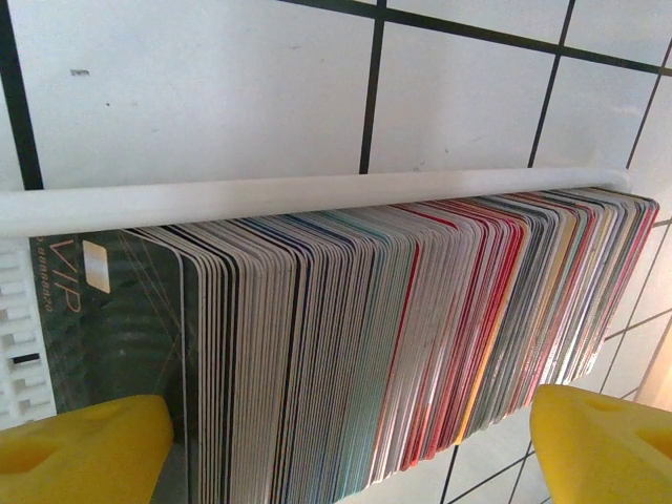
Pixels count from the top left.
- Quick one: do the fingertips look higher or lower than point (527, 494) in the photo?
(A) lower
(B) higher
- B
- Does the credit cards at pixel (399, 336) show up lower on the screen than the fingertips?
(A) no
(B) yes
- A
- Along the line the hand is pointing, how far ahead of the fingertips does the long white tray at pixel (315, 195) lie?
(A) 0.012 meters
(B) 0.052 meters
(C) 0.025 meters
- C
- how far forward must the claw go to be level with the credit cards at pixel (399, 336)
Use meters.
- 0.019 meters
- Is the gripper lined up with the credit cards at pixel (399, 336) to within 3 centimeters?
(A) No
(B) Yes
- B
